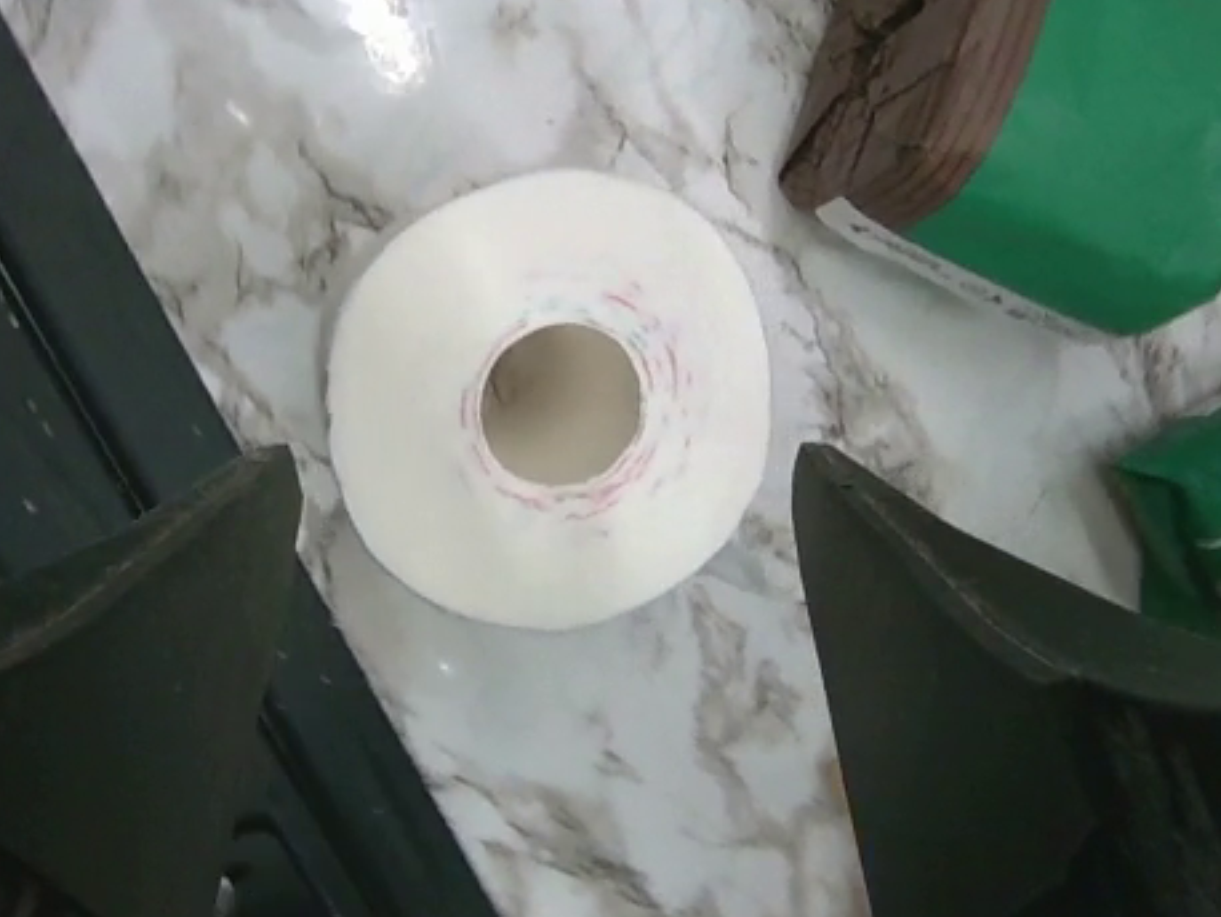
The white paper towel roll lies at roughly 9.8 inches from the camera.
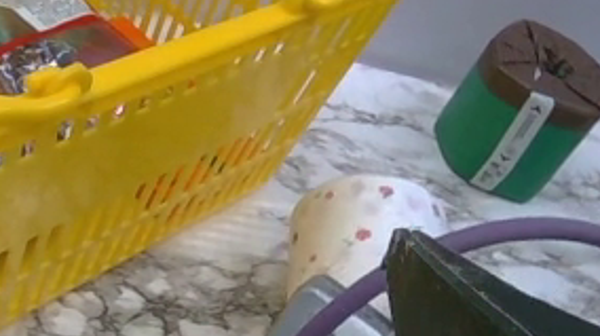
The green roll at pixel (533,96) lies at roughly 25.3 inches from the camera.
